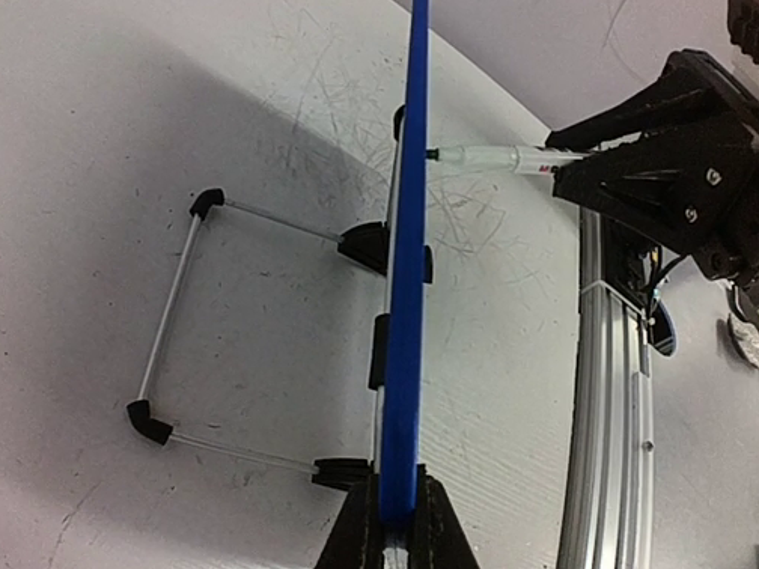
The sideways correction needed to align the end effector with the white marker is 1.7 in right.
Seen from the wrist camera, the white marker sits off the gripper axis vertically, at 1.4 in up.
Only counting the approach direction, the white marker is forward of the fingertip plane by 4.4 in.
